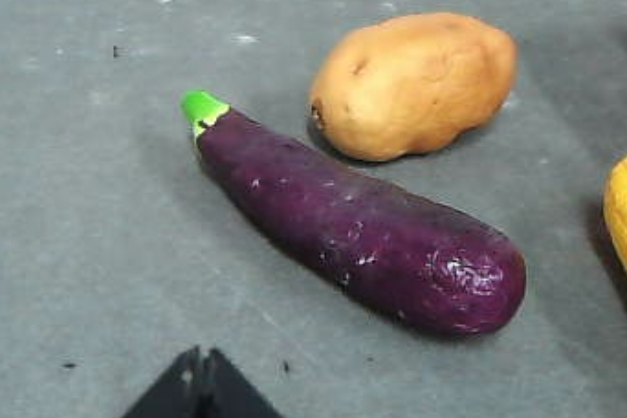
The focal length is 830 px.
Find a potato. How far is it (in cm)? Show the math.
Location: (404, 83)
Edge pixels: (311, 104), (516, 64)
Apparent span = sqrt((516 - 311)^2 + (104 - 64)^2) = 209 px
Physical span ≈ 9.3 cm
Depth = focal length * physical span / apparent span = 830 * 9.3 / 209 = 36.9 cm
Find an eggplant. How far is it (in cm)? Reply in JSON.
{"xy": [404, 253], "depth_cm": 26.9}
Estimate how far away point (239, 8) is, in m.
0.530
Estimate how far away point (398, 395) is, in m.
0.265
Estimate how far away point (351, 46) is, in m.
0.364
